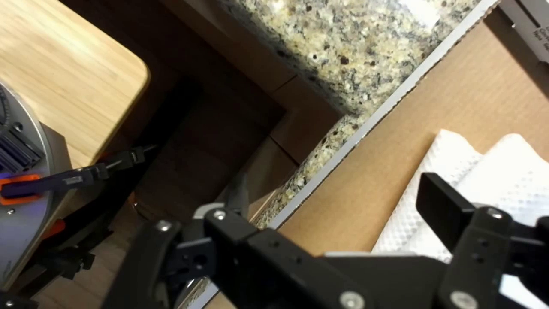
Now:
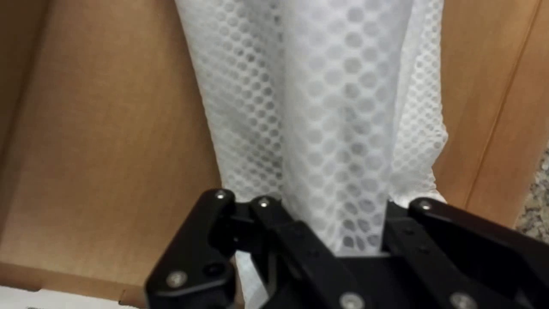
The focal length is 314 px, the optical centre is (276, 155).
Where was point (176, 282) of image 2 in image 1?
on the gripper
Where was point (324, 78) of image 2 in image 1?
out of view
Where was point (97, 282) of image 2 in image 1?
out of view
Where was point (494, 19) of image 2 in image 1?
out of view
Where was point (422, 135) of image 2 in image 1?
out of view
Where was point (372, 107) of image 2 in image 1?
out of view
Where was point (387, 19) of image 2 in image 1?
out of view
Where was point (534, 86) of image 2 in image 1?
out of view
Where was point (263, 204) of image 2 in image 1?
on the gripper
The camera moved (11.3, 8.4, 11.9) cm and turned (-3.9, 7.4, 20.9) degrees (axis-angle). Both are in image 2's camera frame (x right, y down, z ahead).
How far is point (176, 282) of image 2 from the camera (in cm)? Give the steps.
Same point in image 1: it moves with the camera, so can't triangulate
Depth ≈ 8.3 cm
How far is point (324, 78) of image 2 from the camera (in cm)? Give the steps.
Same point in image 1: out of view, so can't triangulate
Depth ≈ 10.0 cm
